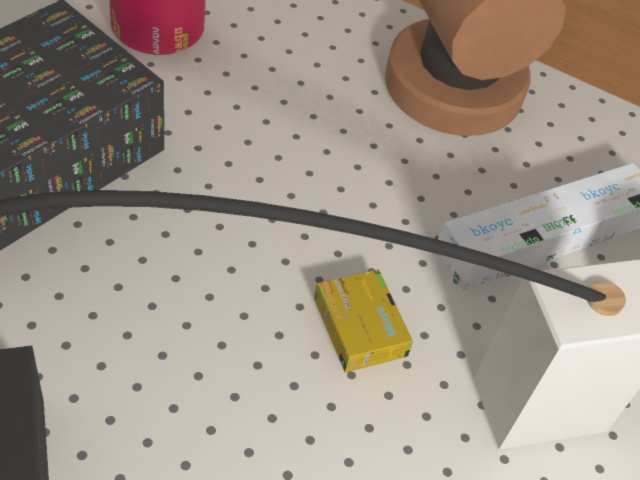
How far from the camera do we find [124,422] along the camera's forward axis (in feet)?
2.24

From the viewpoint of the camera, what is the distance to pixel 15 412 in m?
0.59

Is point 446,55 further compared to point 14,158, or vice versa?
point 446,55

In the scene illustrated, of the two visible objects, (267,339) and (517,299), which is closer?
(517,299)

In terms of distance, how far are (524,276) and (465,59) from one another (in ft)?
1.01

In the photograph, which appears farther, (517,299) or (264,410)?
(264,410)

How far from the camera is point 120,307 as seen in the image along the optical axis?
74.2 centimetres

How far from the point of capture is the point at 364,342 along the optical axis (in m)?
0.72

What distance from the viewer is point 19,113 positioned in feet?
2.43

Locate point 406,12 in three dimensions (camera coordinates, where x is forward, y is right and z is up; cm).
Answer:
(100.5, 8.9, 23.5)

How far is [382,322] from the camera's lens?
28.94 inches

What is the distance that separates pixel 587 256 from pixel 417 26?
0.916 ft

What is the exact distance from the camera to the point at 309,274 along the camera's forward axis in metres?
0.78

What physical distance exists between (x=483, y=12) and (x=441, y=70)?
0.327 ft

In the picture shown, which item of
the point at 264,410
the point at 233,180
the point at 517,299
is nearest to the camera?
the point at 517,299

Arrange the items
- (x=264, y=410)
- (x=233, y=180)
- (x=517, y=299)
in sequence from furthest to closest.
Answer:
(x=233, y=180), (x=264, y=410), (x=517, y=299)

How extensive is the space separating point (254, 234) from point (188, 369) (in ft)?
0.45

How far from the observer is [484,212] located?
799 mm

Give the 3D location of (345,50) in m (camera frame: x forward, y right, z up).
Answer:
(0.956, 0.025, 0.187)

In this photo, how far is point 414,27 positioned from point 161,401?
44.9 centimetres

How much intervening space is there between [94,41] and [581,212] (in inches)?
16.85

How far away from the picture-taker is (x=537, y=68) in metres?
0.98

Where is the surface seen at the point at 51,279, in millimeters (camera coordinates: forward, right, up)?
(749, -207, -30)
